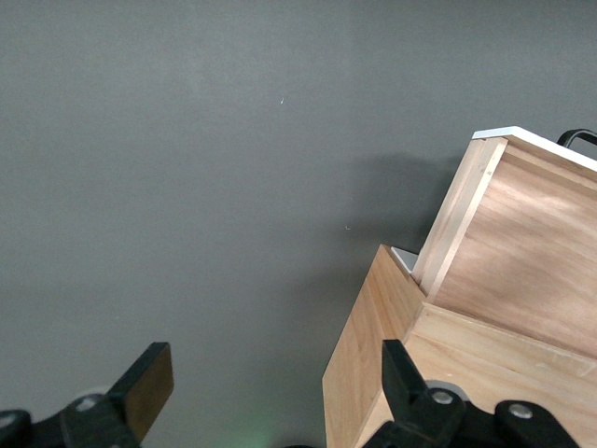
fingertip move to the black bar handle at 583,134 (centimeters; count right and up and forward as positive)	[30, 14, 22]
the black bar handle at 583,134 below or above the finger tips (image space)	above
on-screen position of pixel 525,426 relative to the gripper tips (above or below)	below
